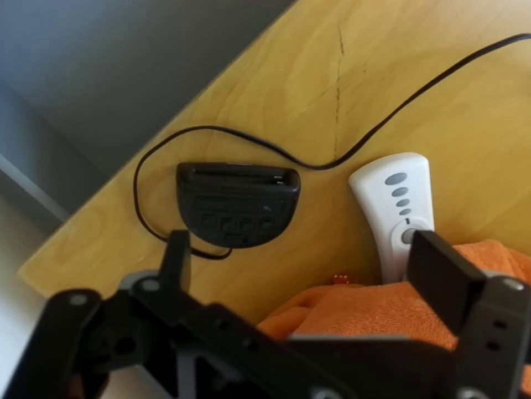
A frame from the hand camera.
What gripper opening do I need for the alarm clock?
9.2 cm
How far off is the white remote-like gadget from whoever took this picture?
32.4 cm
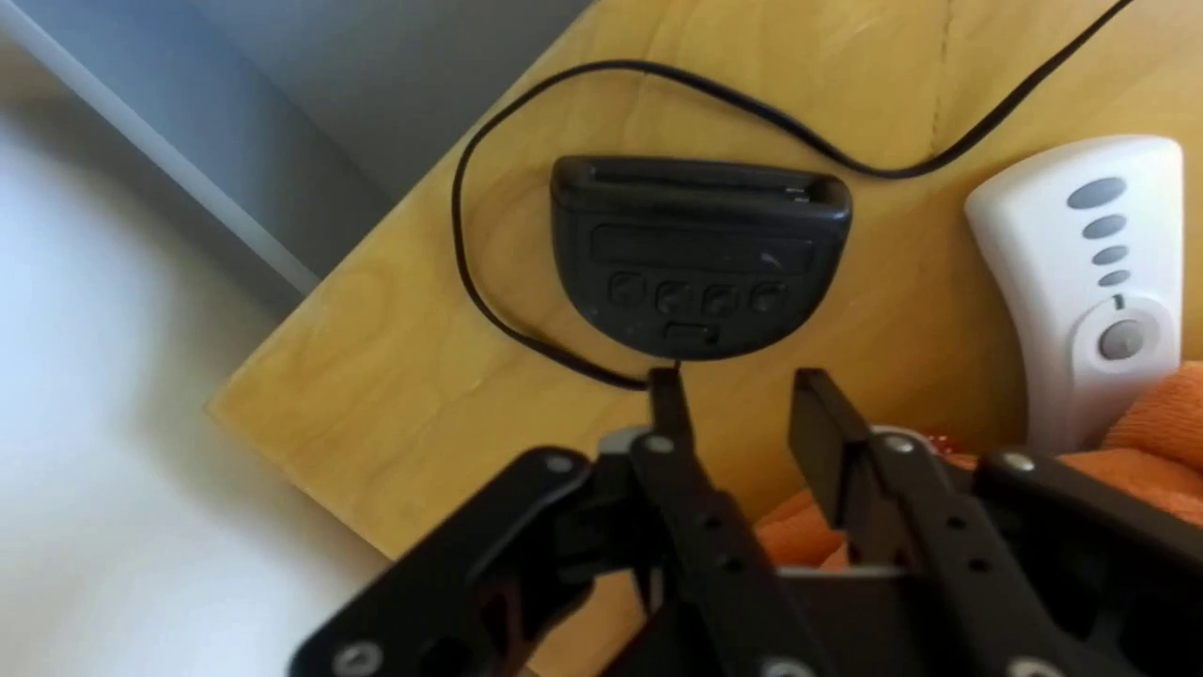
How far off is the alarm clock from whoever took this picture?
21.9 cm
